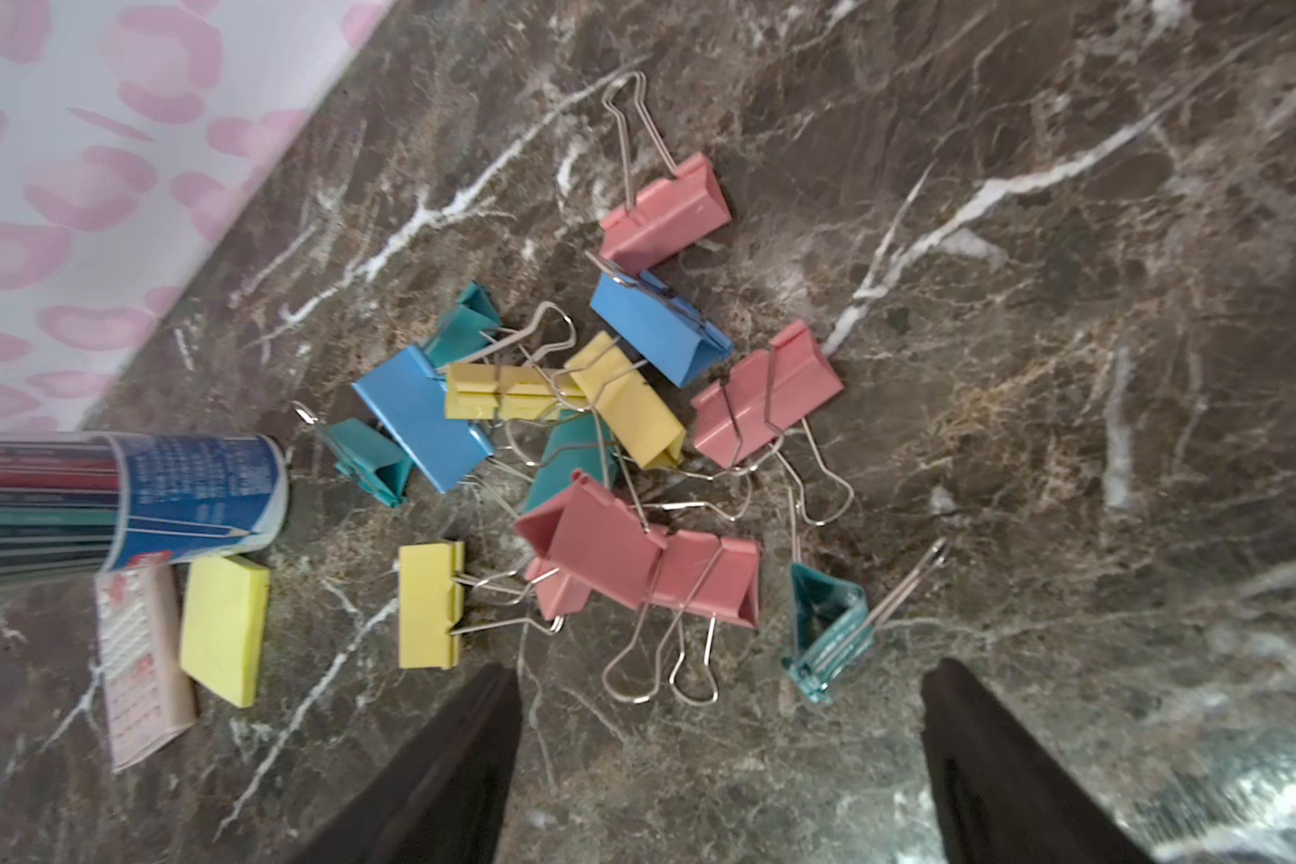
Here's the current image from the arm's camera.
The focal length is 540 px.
<question>If the photo were cut along a vertical line running between the pink clip @ (791, 362) and the yellow binder clip @ (489, 392), which piece would hold the yellow binder clip @ (489, 392), the left or right one?</question>
<answer>Left</answer>
<question>Is pulling the yellow binder clip @ (489, 392) to the left in the photo a way to move it away from the pink clip @ (791, 362)?</question>
<answer>Yes</answer>
